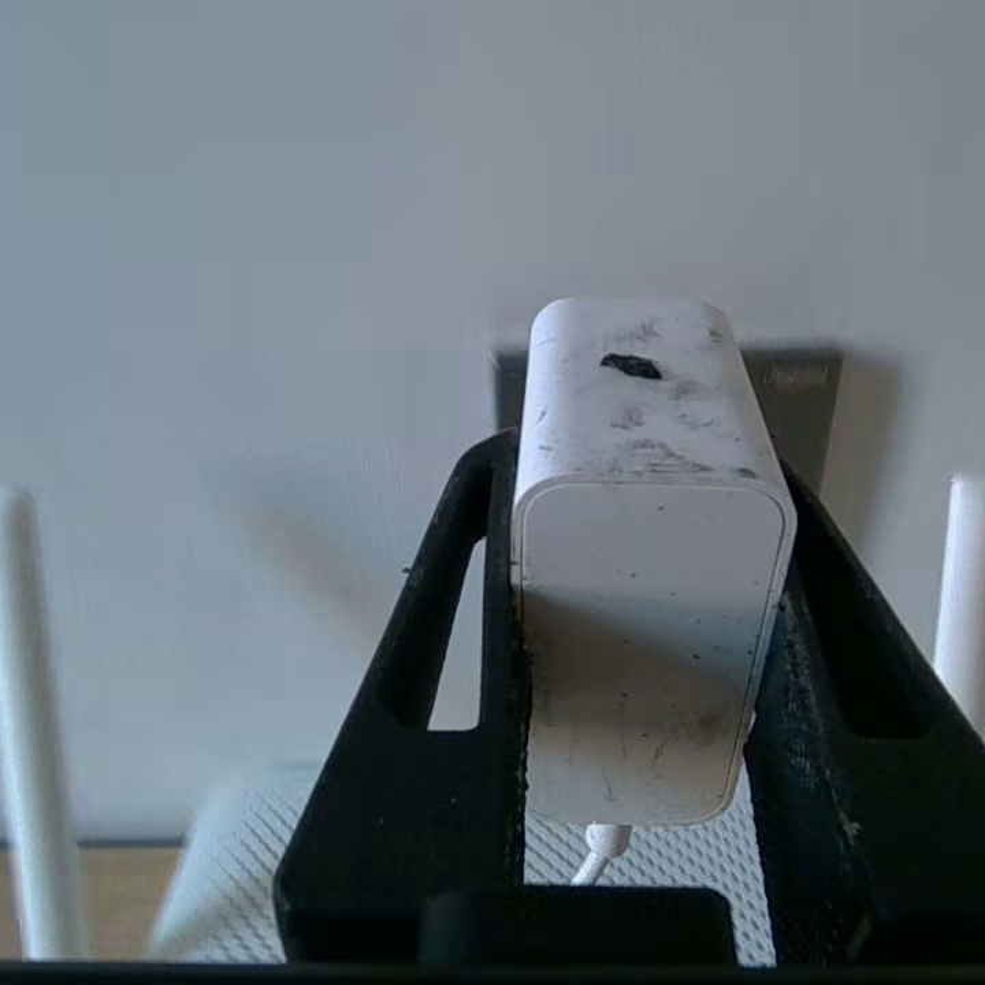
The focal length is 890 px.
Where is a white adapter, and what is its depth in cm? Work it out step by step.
Pixel: (653, 510)
Edges: (513, 562), (788, 562)
Apparent size = 788 - 513 = 275 px
True size ~ 2.9 cm
Distance = focal length * true size / apparent size = 890 * 2.9 / 275 = 9.4 cm
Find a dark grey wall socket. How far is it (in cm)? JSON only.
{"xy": [794, 371], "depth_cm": 23.5}
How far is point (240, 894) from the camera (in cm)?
26.7
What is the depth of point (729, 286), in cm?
23.7
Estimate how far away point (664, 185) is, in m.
0.225
